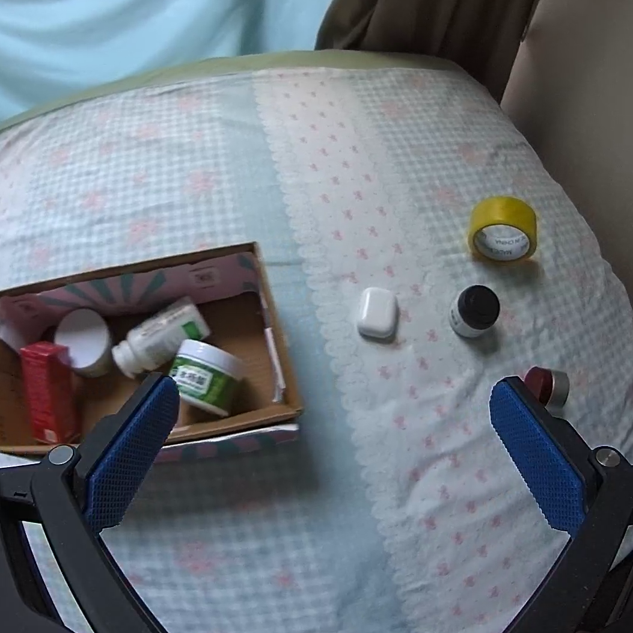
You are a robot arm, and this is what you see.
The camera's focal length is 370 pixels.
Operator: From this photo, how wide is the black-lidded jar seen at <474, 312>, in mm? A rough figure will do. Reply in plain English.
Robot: Something like 65 millimeters.
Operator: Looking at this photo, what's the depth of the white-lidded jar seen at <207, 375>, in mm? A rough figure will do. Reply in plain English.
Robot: Maybe 304 millimeters.
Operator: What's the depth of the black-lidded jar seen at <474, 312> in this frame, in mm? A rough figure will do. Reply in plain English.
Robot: 393 millimeters.
